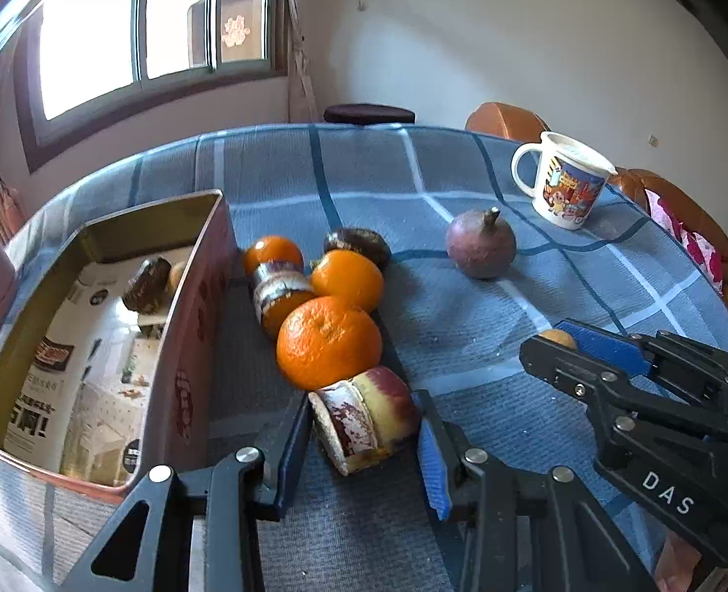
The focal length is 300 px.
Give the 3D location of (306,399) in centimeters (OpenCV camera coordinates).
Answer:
(-2.1, 3.7, 10.3)

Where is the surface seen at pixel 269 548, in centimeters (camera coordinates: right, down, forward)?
(-3.6, 9.5, 8.0)

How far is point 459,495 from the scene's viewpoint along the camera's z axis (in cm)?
6.3

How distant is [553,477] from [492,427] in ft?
0.224

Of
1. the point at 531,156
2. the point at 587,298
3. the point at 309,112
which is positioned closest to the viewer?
the point at 587,298

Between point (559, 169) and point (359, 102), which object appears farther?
point (359, 102)

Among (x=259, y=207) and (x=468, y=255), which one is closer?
(x=468, y=255)

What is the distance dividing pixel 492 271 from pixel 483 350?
6.2 cm

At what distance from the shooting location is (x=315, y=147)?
11.50 inches

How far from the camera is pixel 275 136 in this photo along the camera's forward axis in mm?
285

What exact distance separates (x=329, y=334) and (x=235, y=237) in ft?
0.446

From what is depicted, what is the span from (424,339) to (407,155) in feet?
0.774

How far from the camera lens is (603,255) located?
25.9 centimetres

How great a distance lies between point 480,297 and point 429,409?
0.116 meters

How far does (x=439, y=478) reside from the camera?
0.070 m

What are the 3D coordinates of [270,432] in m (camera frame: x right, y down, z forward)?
(-0.030, 0.043, 0.086)

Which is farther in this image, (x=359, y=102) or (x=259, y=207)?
(x=359, y=102)

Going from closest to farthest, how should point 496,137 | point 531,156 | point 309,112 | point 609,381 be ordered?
point 609,381, point 531,156, point 496,137, point 309,112

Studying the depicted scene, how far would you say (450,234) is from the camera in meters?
0.198

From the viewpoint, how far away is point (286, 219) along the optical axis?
248mm

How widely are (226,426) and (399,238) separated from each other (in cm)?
17.9

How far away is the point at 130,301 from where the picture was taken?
0.145m

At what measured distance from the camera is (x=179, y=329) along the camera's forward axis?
0.350 ft
